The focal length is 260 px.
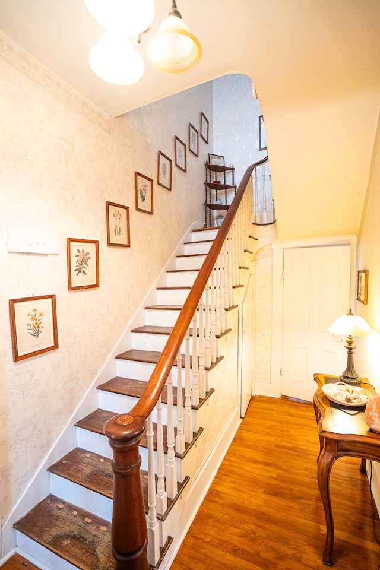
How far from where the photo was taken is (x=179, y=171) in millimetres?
3273

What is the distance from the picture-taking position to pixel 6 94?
1.37 metres

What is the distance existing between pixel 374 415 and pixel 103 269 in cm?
198

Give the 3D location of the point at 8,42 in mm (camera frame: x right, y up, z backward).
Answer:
(-966, 1288, -1355)

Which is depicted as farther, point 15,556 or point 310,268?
point 310,268

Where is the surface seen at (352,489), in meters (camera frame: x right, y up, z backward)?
(1.19, -1.50, -1.87)

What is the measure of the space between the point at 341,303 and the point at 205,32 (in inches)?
108

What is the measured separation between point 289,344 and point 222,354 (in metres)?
1.47

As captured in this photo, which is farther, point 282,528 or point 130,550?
point 282,528

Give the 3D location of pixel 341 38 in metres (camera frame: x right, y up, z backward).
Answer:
(0.74, 1.21, -1.25)

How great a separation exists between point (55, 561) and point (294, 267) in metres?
3.15

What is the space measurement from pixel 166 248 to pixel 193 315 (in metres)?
1.63

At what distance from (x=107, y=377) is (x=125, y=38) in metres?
2.04

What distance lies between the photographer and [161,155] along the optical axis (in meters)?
2.84

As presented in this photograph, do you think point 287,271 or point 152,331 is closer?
point 152,331

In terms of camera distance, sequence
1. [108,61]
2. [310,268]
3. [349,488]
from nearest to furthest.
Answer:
[108,61] < [349,488] < [310,268]

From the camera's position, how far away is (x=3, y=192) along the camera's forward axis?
4.47ft

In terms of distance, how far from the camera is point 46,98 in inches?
61.9

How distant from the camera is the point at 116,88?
1.69 metres

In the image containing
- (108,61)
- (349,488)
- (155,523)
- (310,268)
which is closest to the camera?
(108,61)

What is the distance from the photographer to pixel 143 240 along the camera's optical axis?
2.54m

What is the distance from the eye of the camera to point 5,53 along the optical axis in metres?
1.35

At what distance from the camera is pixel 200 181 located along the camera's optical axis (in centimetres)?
391
